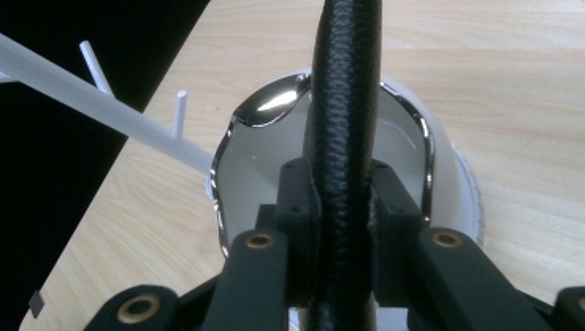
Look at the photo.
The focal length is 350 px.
**Is the spot at pixel 143,76 nearer to the point the photo was taken from than the wallet at 346,91? Reply YES or NO.**
NO.

**How far from the camera would you say the spot at pixel 557,133 is? Measure in centimetres. Just the number.**
20.1

**Please compute the straight-line distance between the spot at pixel 298,95 and the wallet at 346,91. Measure in centimetres. Just the number.**
8.1

**The spot at pixel 298,95 is less than 33 centimeters from camera, true? Reply YES or NO.**
YES.

**Can you tell me whether the spot at pixel 135,135 or the spot at pixel 432,317 is closer to the camera?**
spot at pixel 432,317

**Does the spot at pixel 565,186 lie beyond 8 centimeters of the camera? Reply YES or NO.**
YES.

**What distance is the spot at pixel 110,247 from the camera at? Measure in centimetres. Just the number.**
43.9

